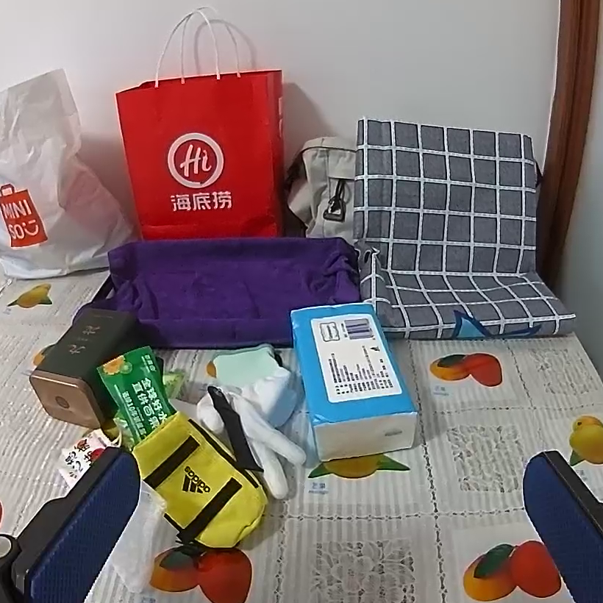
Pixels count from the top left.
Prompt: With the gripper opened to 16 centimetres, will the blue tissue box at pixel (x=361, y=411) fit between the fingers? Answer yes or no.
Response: yes

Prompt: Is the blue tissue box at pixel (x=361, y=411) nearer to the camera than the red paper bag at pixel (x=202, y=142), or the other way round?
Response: blue tissue box

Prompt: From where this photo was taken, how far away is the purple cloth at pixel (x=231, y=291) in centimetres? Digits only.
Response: 60.6

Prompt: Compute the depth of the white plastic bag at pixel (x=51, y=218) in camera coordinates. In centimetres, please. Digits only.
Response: 55.9

